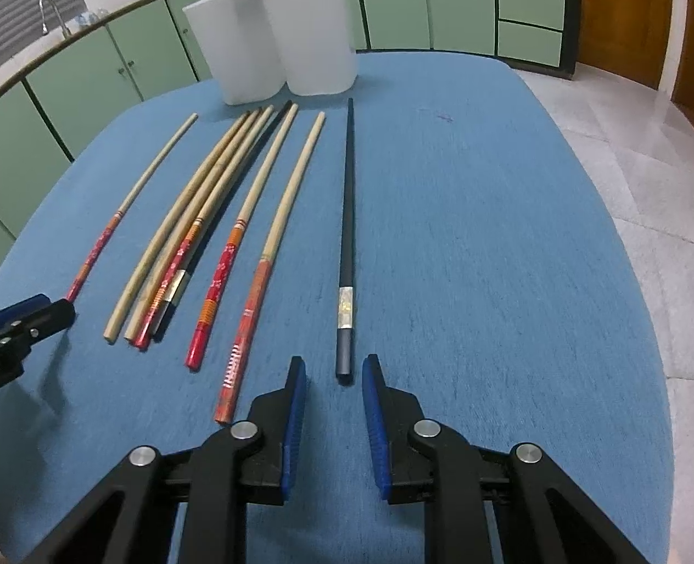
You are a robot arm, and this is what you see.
| depth difference (the surface at (195, 43) farther than the surface at (499, 332)) | 1.36 m |
| the surface at (174, 441) depth estimate | 0.12 m |
| estimated 3D distance, the surface at (280, 266) to the surface at (139, 180) | 0.19 m |
| camera range to the surface at (280, 266) | 0.17 m |
